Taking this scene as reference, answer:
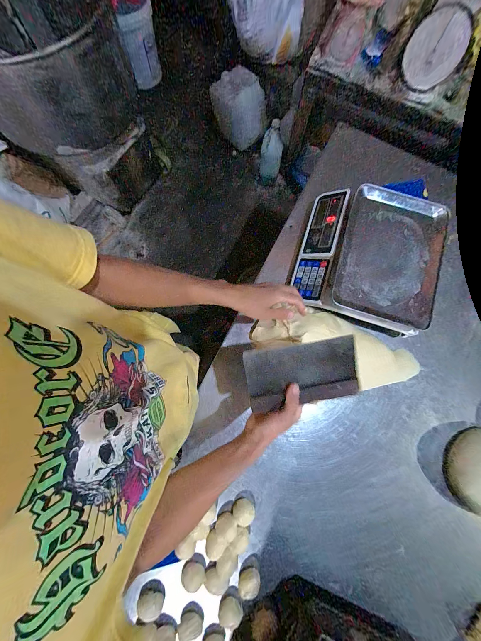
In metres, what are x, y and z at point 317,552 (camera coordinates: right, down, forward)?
(0.179, 0.534, 0.536)

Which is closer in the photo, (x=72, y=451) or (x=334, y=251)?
(x=72, y=451)

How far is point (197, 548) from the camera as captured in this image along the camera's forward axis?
528mm

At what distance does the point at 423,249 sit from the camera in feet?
1.842

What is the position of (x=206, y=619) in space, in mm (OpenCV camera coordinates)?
(-71, 641, 496)

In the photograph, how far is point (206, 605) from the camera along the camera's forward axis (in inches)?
19.75

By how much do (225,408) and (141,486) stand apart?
1.185ft

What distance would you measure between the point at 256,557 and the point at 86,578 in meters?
0.522

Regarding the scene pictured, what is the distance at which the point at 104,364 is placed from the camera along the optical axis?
22.0 centimetres

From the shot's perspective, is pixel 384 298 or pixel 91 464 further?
pixel 384 298

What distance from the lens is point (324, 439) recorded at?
59.1 centimetres

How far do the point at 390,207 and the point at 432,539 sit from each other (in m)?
0.792

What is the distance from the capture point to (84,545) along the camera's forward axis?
16.7 cm

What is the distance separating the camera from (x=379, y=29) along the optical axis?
78.3 cm

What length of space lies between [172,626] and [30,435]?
2.205 ft

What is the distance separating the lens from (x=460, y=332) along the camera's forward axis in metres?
0.640

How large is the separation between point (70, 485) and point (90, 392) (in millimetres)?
67

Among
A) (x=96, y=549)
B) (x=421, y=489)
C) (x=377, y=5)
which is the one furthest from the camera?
(x=377, y=5)

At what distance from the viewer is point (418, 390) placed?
0.611m

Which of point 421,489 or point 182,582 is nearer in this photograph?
point 182,582

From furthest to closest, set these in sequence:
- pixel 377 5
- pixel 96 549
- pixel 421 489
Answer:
pixel 377 5 → pixel 421 489 → pixel 96 549

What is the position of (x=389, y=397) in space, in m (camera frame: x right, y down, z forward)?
(0.386, 0.197, 0.605)

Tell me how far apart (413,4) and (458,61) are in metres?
0.221
